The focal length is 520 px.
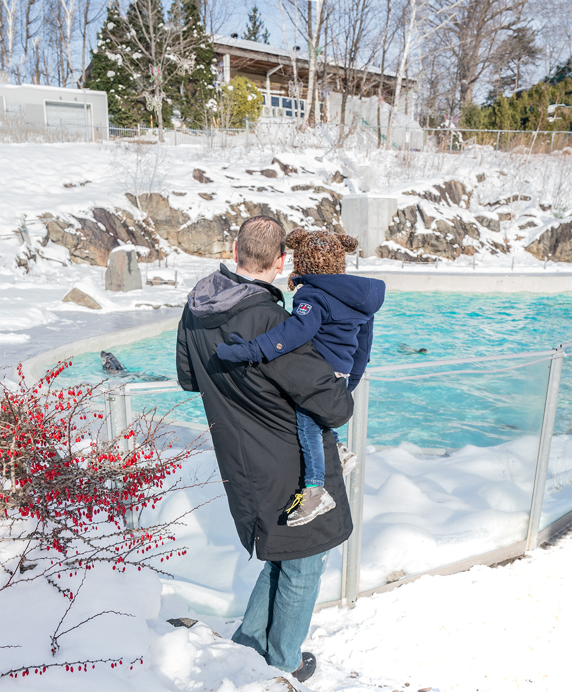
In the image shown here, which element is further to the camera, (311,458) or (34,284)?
(34,284)

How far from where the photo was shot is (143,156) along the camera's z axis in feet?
55.3

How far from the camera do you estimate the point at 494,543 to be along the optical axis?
304cm

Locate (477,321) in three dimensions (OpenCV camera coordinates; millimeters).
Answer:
(4223, -535, 11406)

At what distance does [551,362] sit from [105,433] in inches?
97.7

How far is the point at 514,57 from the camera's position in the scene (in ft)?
108

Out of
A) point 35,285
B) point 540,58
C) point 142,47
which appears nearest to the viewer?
point 35,285

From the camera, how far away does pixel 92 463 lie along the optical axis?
178cm

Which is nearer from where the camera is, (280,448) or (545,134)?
(280,448)

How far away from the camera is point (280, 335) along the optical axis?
1.55 meters

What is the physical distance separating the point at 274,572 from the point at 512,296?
41.0 feet

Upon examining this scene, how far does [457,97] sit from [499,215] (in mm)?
18165

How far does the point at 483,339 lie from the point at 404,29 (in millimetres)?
23368

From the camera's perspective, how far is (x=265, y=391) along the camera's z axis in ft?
5.45

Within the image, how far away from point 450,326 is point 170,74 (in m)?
21.4

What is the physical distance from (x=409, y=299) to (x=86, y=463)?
1152 centimetres

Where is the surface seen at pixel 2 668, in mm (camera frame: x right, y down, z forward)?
(-763, 868, 1395)

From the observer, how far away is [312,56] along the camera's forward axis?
2261 centimetres

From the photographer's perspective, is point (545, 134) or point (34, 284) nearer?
point (34, 284)

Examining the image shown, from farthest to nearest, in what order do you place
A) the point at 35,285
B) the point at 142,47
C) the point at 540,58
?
the point at 540,58
the point at 142,47
the point at 35,285

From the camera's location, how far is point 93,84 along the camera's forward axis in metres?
24.5

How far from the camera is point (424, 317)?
38.1ft

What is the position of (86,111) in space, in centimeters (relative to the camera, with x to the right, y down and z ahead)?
(-875, -1025, 2269)
